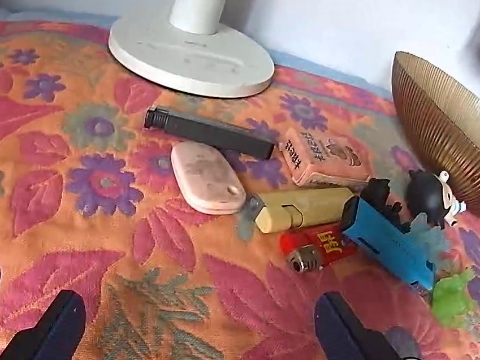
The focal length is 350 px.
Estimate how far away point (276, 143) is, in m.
0.242
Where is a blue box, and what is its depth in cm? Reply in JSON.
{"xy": [390, 243], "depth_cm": 17.7}
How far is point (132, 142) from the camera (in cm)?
20.3
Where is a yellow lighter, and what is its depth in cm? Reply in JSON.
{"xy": [300, 209], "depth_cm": 18.5}
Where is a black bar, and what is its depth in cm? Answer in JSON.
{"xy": [210, 127], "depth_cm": 21.3}
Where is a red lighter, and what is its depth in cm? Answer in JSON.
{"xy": [317, 248], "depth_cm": 17.1}
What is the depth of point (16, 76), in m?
0.214
